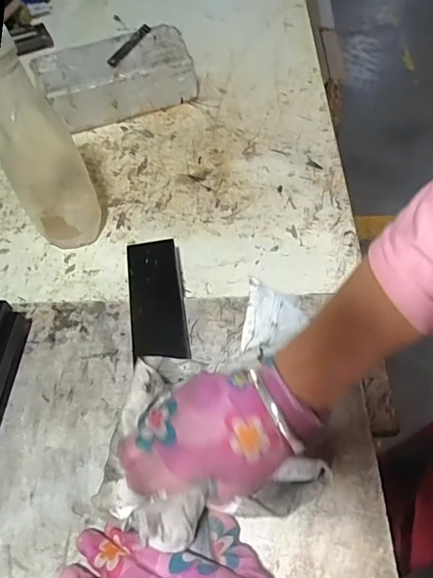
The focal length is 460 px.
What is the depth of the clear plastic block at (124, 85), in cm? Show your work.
Edges: (45, 97), (192, 58)
True size ~ 21.2 cm
Size in the image = sqrt((192 - 45)**2 + (97 - 58)**2) = 152 px
Depth = focal length * true size / size in the image = 460 * 21.2 / 152 = 64.2 cm
